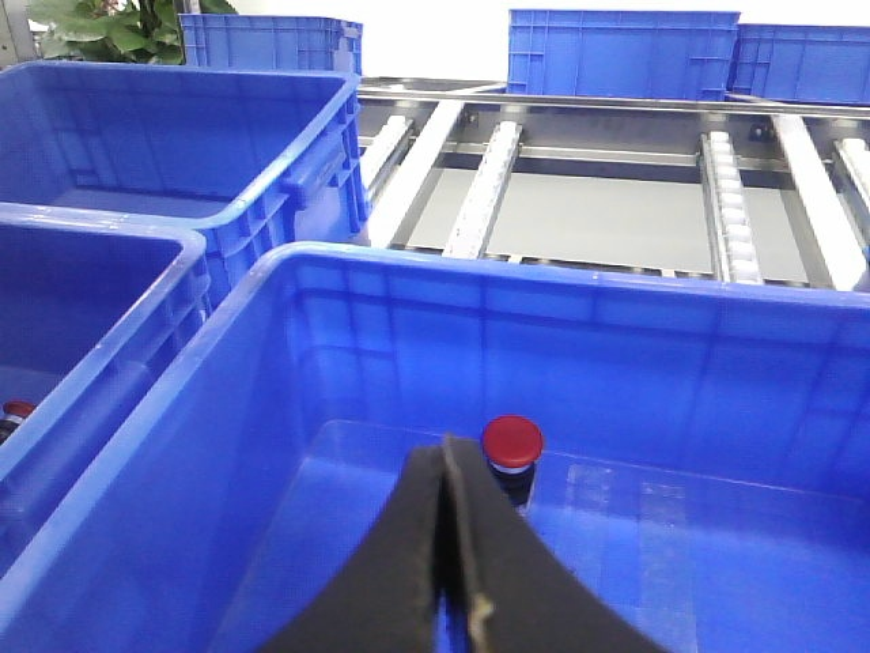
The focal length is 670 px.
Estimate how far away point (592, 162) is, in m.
1.062
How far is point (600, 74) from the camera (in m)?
1.368
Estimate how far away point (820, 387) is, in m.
0.407
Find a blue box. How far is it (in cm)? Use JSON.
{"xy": [699, 407], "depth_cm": 43.7}
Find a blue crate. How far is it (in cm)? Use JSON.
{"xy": [672, 55], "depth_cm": 131.7}
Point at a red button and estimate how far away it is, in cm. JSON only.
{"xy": [511, 436], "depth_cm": 42.3}
